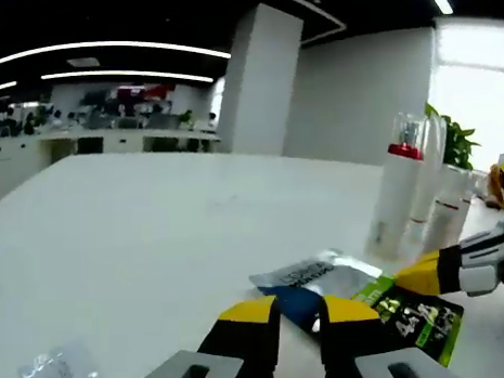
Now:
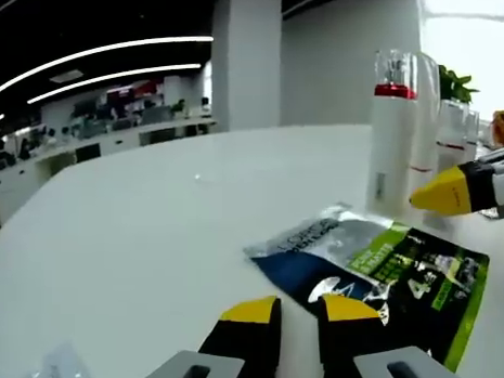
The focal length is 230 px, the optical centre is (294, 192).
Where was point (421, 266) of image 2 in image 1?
[406, 311]
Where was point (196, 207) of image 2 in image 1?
[203, 229]
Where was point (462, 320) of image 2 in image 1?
[440, 355]
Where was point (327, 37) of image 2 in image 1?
[341, 73]
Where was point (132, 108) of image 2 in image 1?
[140, 109]
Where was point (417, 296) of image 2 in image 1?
[403, 334]
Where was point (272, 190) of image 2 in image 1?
[276, 223]
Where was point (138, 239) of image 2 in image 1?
[145, 251]
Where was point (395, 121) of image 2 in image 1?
[401, 178]
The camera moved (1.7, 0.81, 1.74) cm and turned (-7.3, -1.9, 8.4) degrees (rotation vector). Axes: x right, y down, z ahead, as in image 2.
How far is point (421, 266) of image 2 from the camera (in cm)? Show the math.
Same point in image 1: (406, 311)
Lens distortion: too large to triangulate
Estimated depth: about 13.5 cm
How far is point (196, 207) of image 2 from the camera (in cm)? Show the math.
Same point in image 1: (203, 229)
Lens distortion: too large to triangulate
Estimated depth: about 24.0 cm
